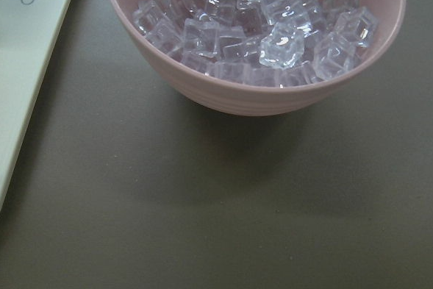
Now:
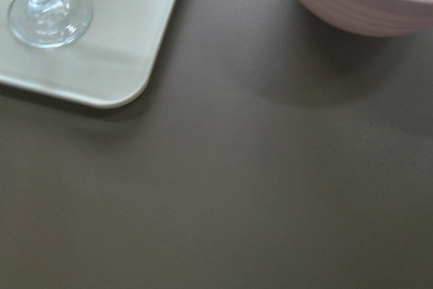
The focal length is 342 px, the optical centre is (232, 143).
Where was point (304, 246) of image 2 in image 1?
out of view
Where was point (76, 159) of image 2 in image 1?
out of view
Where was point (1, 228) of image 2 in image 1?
out of view
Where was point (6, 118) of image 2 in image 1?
out of view
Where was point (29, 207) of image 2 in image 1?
out of view
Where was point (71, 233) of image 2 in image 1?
out of view
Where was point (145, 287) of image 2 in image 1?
out of view
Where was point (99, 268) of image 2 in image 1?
out of view
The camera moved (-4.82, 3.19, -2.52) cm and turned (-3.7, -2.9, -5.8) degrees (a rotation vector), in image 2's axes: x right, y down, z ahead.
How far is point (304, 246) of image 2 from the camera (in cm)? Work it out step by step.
In image 1: out of view, so can't triangulate
Depth: about 26.2 cm
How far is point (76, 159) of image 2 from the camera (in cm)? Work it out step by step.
In image 1: out of view, so can't triangulate
Depth: about 26.6 cm
